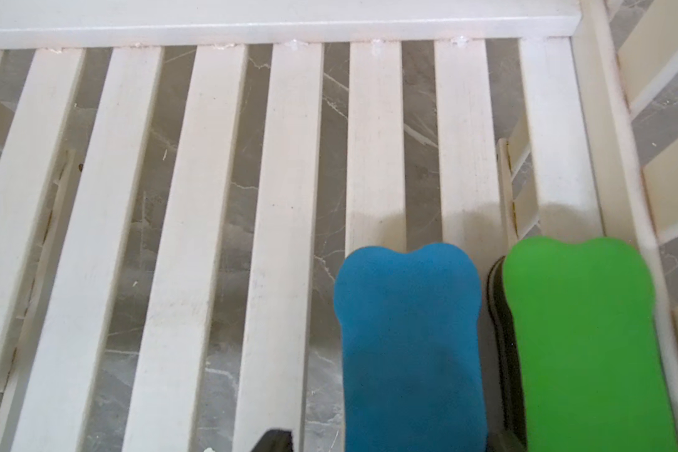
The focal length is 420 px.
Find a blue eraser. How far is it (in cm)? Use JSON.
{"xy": [407, 299], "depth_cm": 11.4}
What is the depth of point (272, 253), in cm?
13.7
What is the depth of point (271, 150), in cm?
14.8
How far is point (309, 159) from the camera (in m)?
0.148
